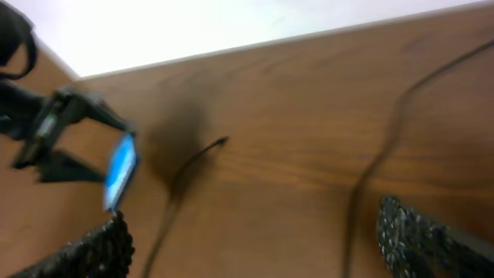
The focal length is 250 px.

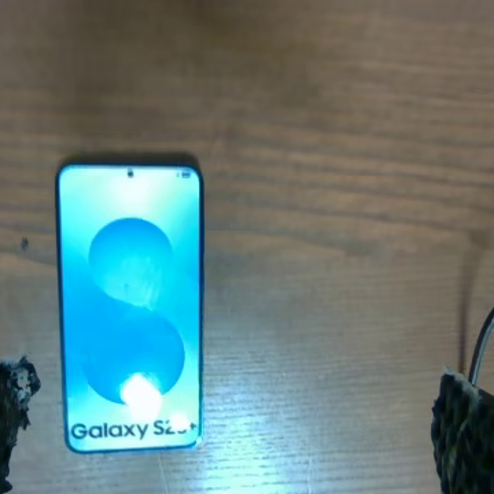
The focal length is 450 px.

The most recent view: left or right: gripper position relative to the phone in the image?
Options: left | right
right
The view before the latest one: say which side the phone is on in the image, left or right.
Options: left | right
left
